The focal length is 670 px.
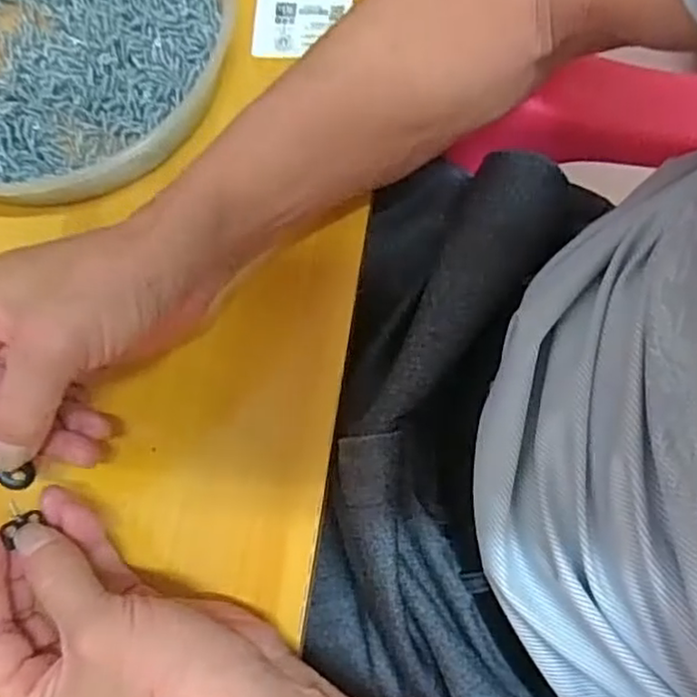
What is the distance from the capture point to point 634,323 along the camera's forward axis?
27.6cm

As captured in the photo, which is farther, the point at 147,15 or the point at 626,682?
the point at 147,15

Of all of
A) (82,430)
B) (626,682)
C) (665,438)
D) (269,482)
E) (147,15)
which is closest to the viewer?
(665,438)

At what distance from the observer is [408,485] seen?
35.9 centimetres

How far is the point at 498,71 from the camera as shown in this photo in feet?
1.143

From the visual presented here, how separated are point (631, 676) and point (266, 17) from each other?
0.422 meters

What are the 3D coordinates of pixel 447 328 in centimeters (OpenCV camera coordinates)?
(5.2, -0.8, 34.4)

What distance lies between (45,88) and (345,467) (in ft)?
0.927

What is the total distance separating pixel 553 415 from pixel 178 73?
11.53 inches

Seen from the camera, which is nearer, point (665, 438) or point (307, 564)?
point (665, 438)

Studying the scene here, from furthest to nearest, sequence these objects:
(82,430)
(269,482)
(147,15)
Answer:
(147,15), (269,482), (82,430)

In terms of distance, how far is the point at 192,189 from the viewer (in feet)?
1.004

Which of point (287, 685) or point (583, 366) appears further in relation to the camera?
point (583, 366)

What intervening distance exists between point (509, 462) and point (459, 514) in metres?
0.059

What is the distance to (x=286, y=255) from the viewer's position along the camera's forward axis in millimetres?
385

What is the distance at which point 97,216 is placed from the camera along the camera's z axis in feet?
1.348

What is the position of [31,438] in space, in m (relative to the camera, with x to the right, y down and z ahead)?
(-0.130, 0.039, 0.287)

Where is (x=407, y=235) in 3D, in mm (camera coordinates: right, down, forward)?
(37, -66, 416)

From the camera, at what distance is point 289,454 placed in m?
0.355

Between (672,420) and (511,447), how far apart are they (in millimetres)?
81

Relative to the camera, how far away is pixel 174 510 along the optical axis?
346 mm

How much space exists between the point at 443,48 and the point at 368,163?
0.061 metres

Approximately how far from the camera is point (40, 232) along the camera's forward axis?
41.0cm
